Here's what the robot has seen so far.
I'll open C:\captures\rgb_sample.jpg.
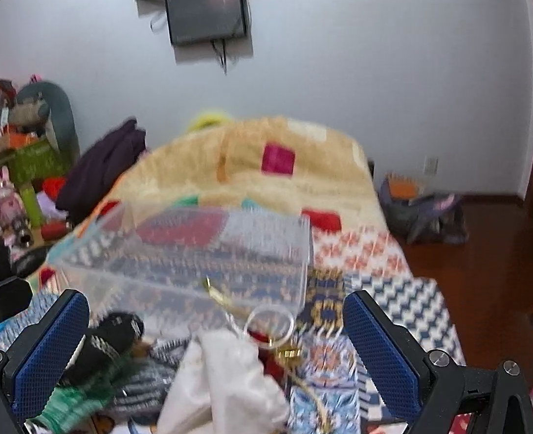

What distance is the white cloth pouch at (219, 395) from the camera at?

0.172 m

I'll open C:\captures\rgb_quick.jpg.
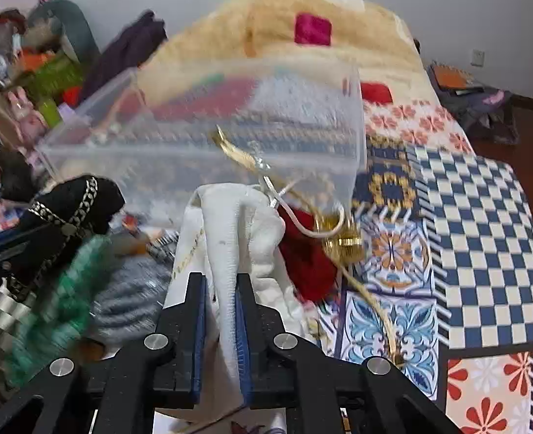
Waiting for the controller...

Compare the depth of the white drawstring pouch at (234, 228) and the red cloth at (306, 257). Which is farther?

The red cloth

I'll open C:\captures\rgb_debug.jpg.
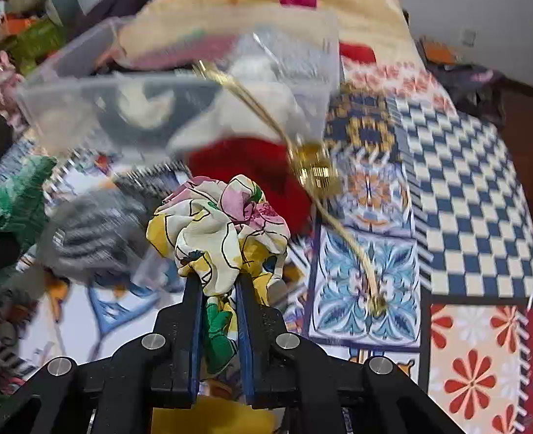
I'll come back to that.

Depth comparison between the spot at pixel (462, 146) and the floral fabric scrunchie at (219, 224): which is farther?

The spot at pixel (462, 146)

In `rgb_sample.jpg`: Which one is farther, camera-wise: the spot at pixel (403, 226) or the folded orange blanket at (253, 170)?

The spot at pixel (403, 226)

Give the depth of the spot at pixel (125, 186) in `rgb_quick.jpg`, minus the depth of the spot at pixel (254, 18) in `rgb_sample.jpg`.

-1.077 m

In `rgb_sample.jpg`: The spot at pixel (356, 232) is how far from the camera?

0.579 m

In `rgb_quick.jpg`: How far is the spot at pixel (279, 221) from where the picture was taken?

0.136 m

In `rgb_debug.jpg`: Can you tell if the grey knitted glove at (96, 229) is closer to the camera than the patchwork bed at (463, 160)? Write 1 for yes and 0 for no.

1

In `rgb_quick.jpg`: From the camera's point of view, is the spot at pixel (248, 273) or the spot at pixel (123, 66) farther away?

The spot at pixel (123, 66)

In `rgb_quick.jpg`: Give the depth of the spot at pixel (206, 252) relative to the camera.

0.128 m

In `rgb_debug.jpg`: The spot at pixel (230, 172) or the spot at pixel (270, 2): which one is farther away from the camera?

The spot at pixel (270, 2)

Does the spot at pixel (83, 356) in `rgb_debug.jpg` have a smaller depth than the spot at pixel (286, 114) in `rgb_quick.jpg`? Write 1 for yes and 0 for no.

1

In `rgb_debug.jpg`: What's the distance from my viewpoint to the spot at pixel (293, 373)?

0.074 m

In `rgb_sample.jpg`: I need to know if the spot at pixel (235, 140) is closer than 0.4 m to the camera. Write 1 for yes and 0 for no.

0

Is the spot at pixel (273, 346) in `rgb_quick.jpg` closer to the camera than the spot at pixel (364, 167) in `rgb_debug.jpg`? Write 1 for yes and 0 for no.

1

